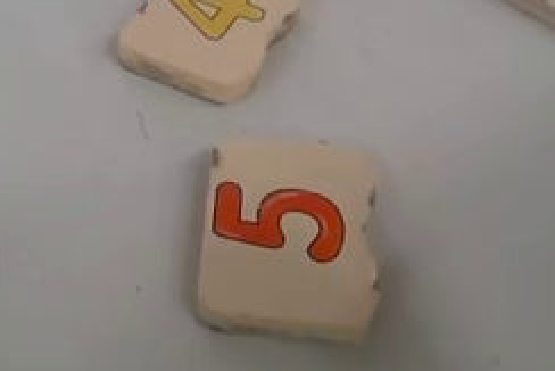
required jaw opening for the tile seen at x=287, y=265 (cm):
3
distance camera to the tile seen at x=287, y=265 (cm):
14
